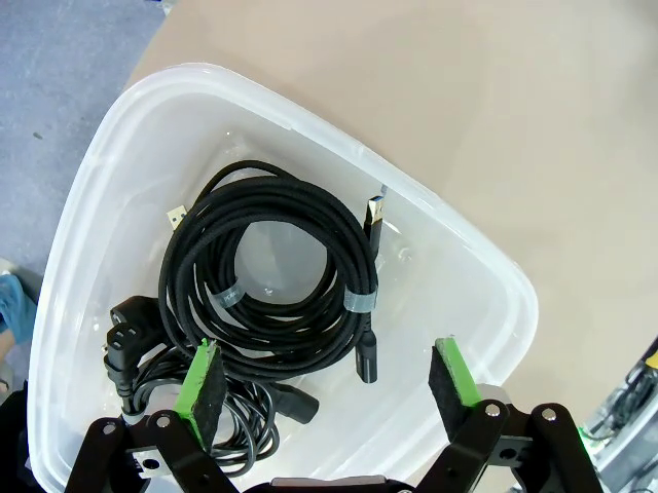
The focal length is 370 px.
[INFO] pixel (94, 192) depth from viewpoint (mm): 128
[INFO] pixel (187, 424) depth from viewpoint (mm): 93
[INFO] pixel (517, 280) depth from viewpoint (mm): 148
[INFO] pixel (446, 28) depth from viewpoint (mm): 210
